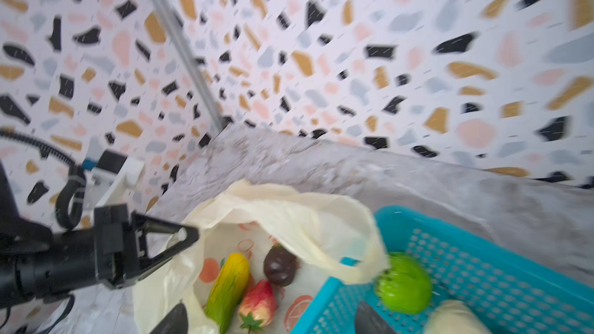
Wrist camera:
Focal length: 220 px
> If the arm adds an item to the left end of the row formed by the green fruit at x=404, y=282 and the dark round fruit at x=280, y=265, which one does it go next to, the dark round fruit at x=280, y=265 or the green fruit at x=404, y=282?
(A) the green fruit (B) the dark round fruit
(B)
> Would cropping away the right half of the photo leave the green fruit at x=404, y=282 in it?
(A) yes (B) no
(B)
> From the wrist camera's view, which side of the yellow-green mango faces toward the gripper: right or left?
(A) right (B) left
(A)
